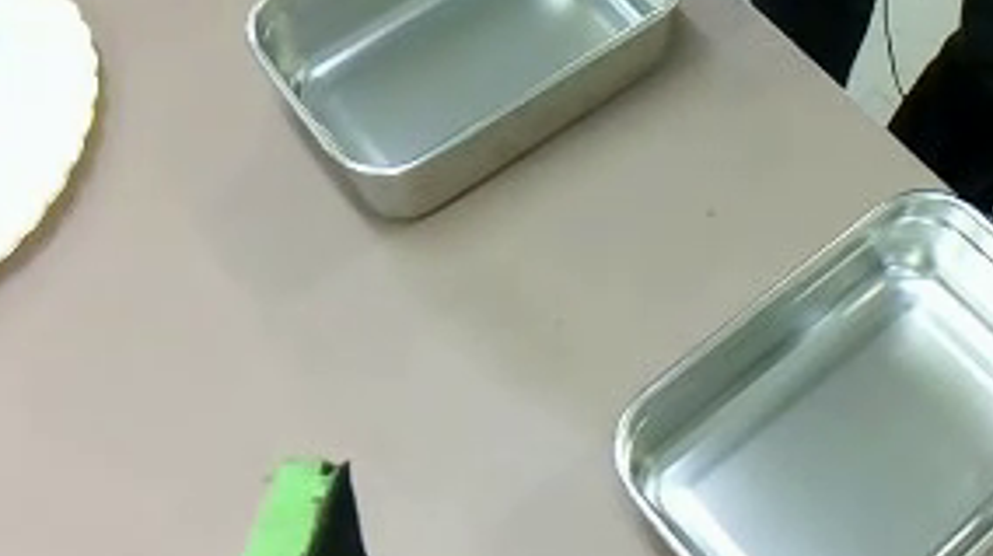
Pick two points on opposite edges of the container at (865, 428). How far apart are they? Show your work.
Real size: about 13.4 cm
Edges: (760, 301), (984, 546)
Apparent size = sqrt((984 - 760)^2 + (546 - 301)^2) = 332 px
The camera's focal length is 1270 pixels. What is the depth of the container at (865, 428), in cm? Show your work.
Distance from the camera = focal length * real size / apparent size = 1270 * 13.4 / 332 = 51.3 cm
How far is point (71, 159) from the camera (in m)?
0.567
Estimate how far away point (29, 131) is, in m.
0.581
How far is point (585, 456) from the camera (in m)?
0.504
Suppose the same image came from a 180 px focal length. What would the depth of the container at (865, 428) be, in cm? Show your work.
Distance from the camera = focal length * real size / apparent size = 180 * 13.4 / 332 = 7.3 cm
